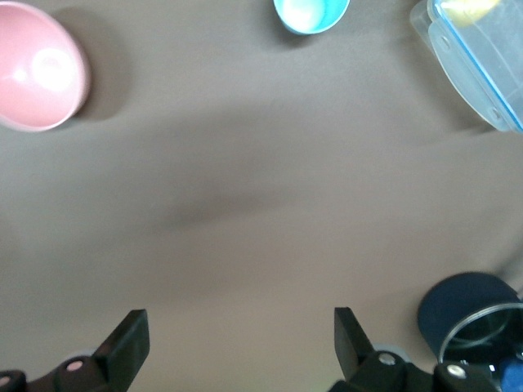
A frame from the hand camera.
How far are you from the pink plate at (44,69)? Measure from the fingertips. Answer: 421 millimeters
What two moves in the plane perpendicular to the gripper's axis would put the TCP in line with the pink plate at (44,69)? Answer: left by 266 millimeters; up by 194 millimeters
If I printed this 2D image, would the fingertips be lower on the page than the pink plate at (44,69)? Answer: yes
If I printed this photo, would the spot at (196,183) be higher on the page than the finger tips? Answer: yes
